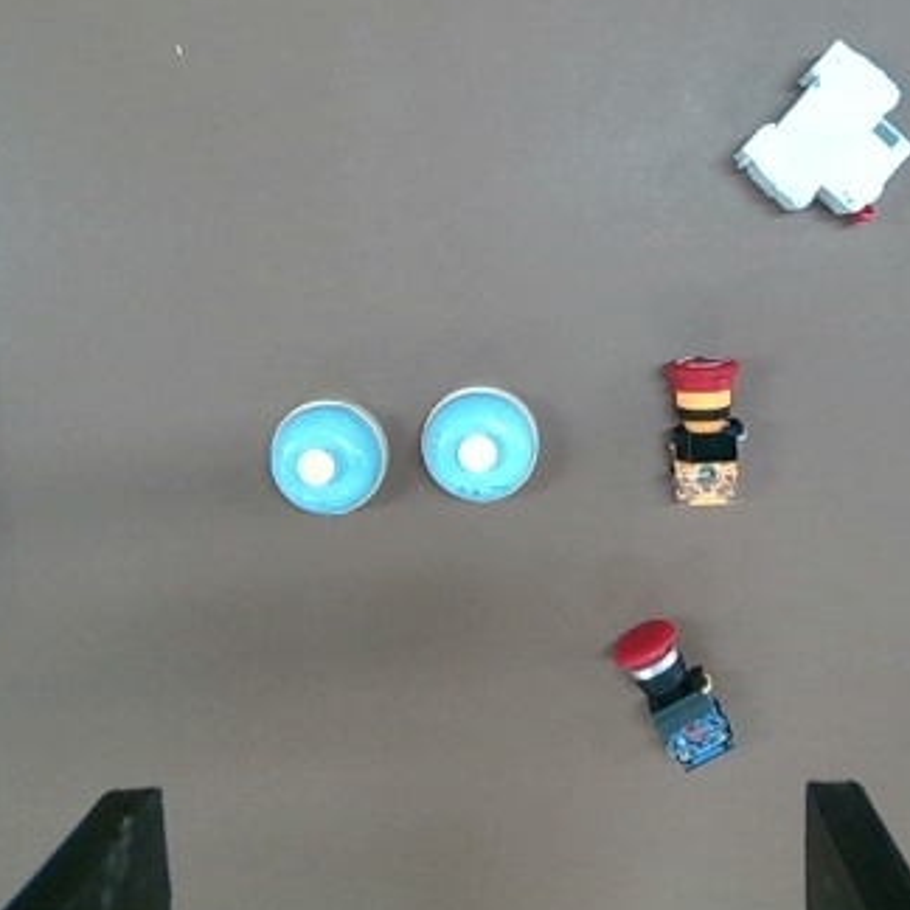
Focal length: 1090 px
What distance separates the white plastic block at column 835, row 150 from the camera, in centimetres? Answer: I'd say 55.2 centimetres.
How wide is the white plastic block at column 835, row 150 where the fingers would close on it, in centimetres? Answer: 8.2 centimetres wide.
